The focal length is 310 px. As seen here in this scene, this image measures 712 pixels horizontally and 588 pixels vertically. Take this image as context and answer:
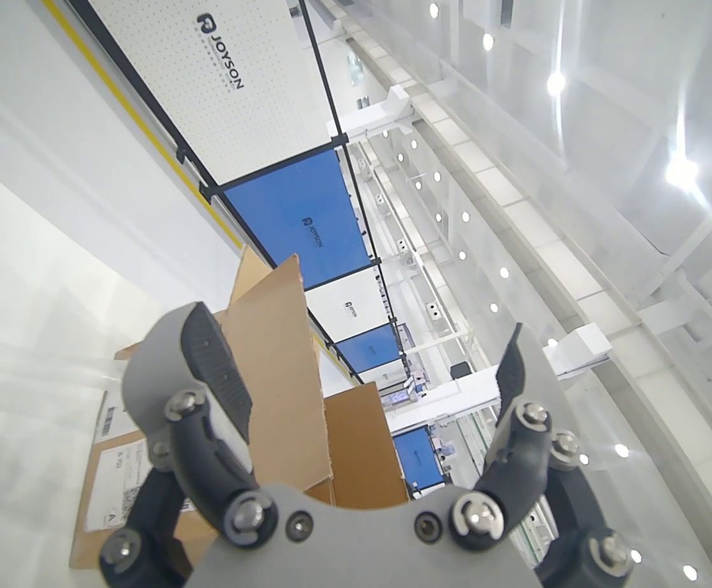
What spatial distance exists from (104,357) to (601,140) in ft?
30.645

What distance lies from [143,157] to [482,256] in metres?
9.531

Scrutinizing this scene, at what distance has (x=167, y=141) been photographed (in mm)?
2127

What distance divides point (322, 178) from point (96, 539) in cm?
262.2

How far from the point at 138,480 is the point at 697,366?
9.694 meters

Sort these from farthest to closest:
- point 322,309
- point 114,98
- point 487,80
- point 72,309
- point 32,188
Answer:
point 487,80, point 322,309, point 114,98, point 32,188, point 72,309

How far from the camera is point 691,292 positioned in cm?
618.1

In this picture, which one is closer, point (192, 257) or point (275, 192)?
point (192, 257)

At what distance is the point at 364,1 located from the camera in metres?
11.384

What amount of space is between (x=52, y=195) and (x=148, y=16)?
1.209 metres

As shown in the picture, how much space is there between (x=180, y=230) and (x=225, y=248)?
544 mm

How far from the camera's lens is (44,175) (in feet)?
3.590

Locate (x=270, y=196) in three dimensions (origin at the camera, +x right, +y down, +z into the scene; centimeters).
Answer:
(-71.1, -81.8, 261.1)

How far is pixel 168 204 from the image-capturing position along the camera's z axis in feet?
6.172

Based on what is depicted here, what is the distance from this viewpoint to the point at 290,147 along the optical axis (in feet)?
7.680

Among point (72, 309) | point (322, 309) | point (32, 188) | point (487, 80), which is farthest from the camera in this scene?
point (487, 80)

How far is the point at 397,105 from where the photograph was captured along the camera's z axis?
9853 mm

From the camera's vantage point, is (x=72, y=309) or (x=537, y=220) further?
(x=537, y=220)

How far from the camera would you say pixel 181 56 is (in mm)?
1767

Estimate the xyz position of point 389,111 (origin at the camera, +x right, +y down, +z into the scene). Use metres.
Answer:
(1.049, -5.788, 9.842)

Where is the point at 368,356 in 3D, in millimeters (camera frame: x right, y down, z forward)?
(227, 1111, 5396)

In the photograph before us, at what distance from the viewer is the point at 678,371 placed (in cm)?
604.4

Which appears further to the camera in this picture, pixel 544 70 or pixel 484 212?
pixel 484 212
